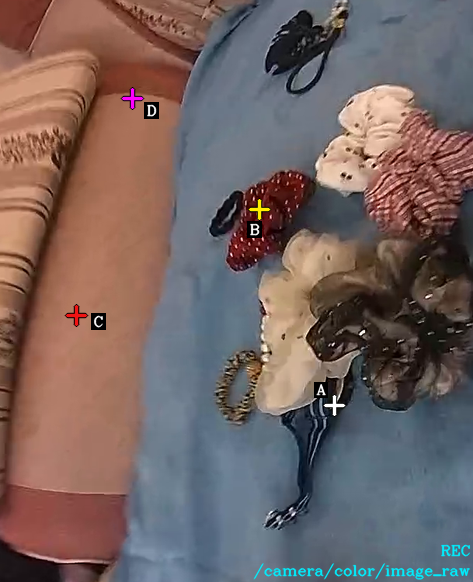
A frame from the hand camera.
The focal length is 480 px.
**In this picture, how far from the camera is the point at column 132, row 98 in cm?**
77.3

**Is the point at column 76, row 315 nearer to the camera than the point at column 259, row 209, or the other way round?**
point at column 259, row 209

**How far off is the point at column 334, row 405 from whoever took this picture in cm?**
30.2

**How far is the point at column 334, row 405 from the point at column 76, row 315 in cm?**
44.7

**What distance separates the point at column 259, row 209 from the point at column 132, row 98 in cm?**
51.1

